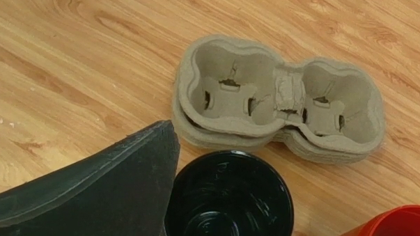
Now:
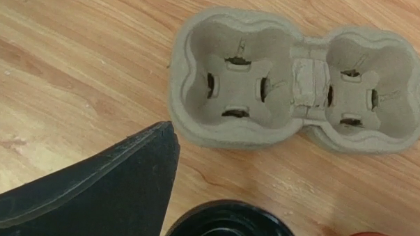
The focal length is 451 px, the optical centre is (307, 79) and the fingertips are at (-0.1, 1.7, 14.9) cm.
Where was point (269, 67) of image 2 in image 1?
[254, 90]
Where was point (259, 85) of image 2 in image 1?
[246, 103]
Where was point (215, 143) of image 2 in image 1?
[212, 137]
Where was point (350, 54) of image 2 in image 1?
[320, 81]
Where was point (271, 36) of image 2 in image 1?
[258, 61]
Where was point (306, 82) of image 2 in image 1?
[286, 92]
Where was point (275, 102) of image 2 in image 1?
[260, 113]
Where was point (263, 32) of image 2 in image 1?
[252, 56]
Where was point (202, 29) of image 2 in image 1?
[203, 51]
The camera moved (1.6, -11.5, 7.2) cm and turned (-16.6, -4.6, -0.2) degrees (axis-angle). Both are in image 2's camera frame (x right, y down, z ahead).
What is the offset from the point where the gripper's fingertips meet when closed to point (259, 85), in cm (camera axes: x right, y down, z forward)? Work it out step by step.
In image 1: (246, 103)
Lens distortion: small
Without the rotation = (246, 103) rotated by (16.6, 4.6, 0.2) degrees = (282, -30)
Shift in y = -30 − 85 = -115 px
Pixels from centre = -30 − 79 = -109 px
Depth = (focal length × move down − pixels from centre × move ahead) / shift = (451 × (-11.5) − (-109) × 7.2) / (-115) = (-5186.5 − (-784.8)) / (-115) = -4401.7 / (-115) = 38.3 cm
Right of the camera = (x − centre x) × depth / focal length = (259 − 307) × 38.3 / 451 = -4.1 cm
Down from the camera = (y − centre y) × depth / focal length = (85 − 79) × 38.3 / 451 = 0.5 cm
Offset = (right, down, depth) − fingertips = (-4.1, 0.5, 38.3) − (-0.1, 1.7, 14.9) = (-4.0, -1.2, 23.4) cm
Between the fingers? no
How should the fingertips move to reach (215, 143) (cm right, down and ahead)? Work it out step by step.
In image 1: (212, 137)
Lens distortion: small
Without the rotation = (212, 137) rotated by (16.6, 4.6, 0.2) degrees = (249, 5)
Shift in y = 5 − 143 = -138 px
Pixels from centre = 5 − 79 = -74 px
Depth = (focal length × move down − pixels from centre × move ahead) / shift = (451 × (-11.5) − (-74) × 7.2) / (-138) = (-5186.5 − (-532.8)) / (-138) = -4653.7 / (-138) = 33.7 cm
Right of the camera = (x − centre x) × depth / focal length = (215 − 307) × 33.7 / 451 = -6.9 cm
Down from the camera = (y − centre y) × depth / focal length = (143 − 79) × 33.7 / 451 = 4.8 cm
Offset = (right, down, depth) − fingertips = (-6.9, 4.8, 33.7) − (-0.1, 1.7, 14.9) = (-6.8, 3.1, 18.8) cm
Between the fingers? no
